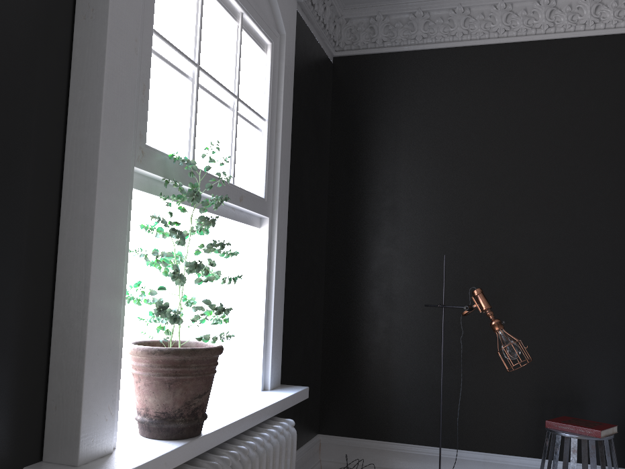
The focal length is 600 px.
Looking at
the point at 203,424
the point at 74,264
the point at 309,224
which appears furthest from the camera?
the point at 309,224

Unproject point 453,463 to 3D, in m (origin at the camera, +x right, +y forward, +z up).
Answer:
(1.08, 4.52, -1.76)

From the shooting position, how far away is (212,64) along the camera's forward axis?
9.16 ft

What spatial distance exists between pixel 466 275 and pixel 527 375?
2.87ft

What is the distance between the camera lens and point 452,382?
15.1 feet

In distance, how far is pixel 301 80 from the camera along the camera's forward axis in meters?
4.35

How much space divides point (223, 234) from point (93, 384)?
5.91 ft

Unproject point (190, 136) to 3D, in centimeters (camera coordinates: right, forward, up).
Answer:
(-53, 260, 43)

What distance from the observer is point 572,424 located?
12.3 ft

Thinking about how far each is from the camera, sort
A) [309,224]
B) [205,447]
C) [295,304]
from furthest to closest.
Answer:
[309,224], [295,304], [205,447]

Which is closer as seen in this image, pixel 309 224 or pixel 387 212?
pixel 309 224

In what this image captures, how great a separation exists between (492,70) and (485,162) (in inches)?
29.3

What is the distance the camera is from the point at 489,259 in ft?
15.2

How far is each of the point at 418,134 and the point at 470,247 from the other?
40.0 inches

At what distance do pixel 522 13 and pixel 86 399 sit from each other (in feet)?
14.2

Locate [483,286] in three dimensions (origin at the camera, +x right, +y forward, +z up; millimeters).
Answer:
(1325, 4625, -405)

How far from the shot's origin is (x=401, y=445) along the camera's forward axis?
4.66 m

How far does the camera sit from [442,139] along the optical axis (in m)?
4.84

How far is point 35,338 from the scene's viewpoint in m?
1.83

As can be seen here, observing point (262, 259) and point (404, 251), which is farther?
point (404, 251)

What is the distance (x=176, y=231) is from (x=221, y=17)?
1261 mm

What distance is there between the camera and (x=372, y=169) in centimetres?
498

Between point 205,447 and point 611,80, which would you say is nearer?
point 205,447
